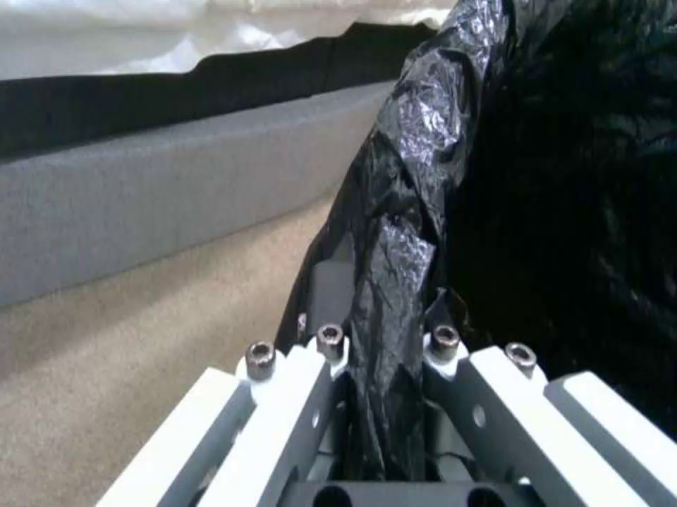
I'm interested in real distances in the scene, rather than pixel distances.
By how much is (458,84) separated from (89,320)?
49.5cm

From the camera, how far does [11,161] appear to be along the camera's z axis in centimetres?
30.7

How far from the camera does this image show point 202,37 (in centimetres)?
35.3

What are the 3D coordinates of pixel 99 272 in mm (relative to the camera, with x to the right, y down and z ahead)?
(-315, 17, 444)

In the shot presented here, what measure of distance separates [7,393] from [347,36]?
1.894ft

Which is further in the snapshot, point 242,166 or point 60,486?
point 242,166

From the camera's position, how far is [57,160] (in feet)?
1.077

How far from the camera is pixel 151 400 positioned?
1.359 ft

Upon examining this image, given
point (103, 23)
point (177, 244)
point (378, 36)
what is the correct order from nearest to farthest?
point (103, 23) < point (177, 244) < point (378, 36)

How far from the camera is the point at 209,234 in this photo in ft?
1.804

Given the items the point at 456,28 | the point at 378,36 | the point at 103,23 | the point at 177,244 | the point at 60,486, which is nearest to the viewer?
the point at 456,28

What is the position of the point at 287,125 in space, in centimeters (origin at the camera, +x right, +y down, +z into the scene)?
(-8.5, -15.6, 55.0)

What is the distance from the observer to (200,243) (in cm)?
55.4

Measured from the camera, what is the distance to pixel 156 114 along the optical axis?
15.22 inches

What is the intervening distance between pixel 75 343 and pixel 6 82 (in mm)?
243

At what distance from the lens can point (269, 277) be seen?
0.591 m

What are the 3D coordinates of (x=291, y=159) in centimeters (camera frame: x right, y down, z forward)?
(-8.6, -12.6, 60.4)

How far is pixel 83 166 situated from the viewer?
34.7cm

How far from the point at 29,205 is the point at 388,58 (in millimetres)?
650

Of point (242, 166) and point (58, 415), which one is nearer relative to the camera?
point (58, 415)

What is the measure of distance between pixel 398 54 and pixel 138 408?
2.302 feet

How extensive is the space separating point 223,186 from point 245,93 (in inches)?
4.23

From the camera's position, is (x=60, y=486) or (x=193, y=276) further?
(x=193, y=276)
